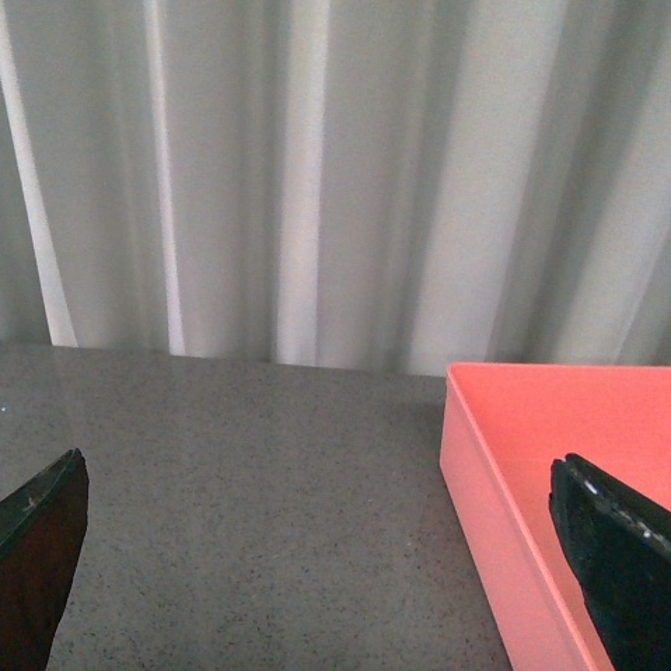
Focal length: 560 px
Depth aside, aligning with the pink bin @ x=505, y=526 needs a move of 15cm right and 21cm down.
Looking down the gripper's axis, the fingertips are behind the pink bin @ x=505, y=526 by 18cm.
